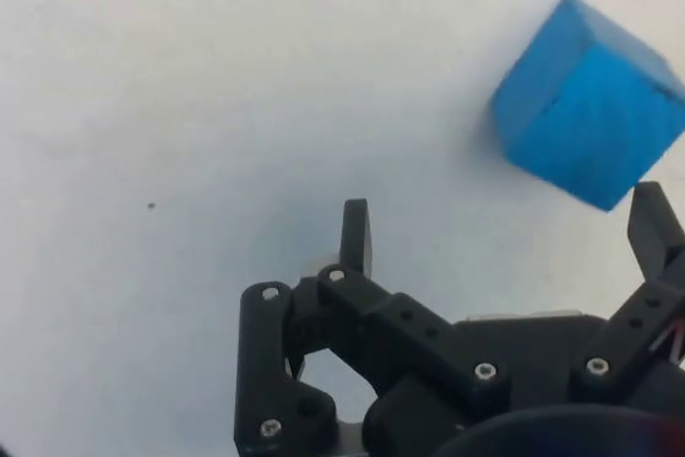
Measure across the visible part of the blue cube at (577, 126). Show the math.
Real size ≈ 6.3 cm
Edge pixels: (540, 178), (640, 41)
Apparent size = √((640 - 540)² + (178 - 41)²) = 170 px
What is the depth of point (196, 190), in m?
0.33
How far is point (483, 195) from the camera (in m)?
0.33
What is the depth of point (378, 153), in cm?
32.0
